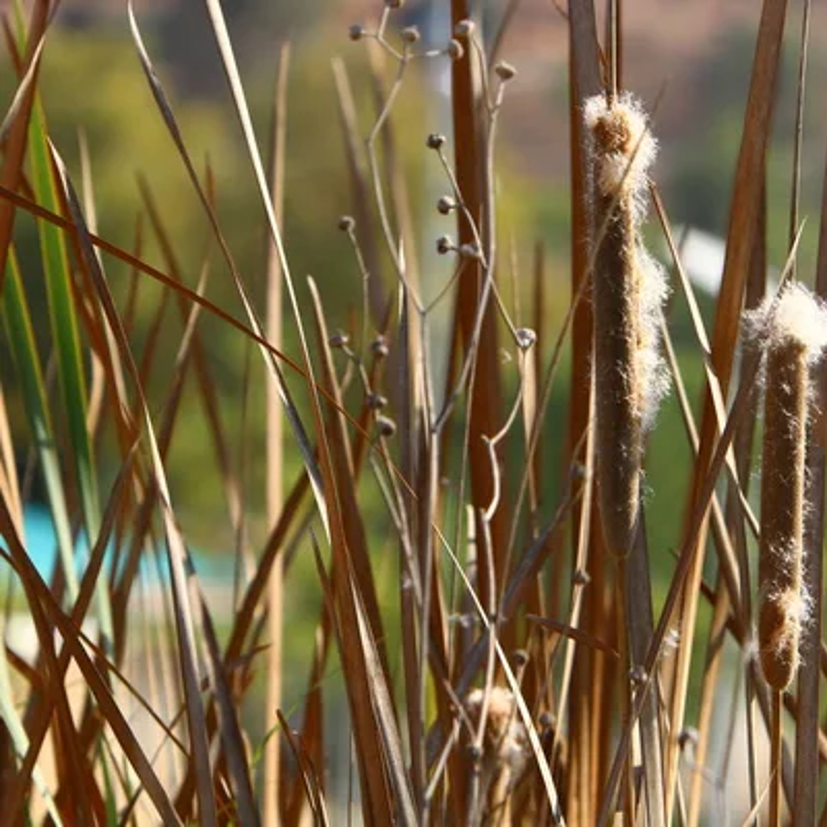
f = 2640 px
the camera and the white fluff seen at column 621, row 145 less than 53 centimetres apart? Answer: No
